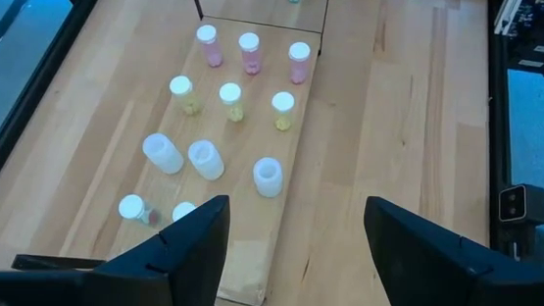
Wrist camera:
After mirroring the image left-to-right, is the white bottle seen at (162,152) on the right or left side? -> Right.
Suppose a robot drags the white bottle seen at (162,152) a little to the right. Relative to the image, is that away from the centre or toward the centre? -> Toward the centre.
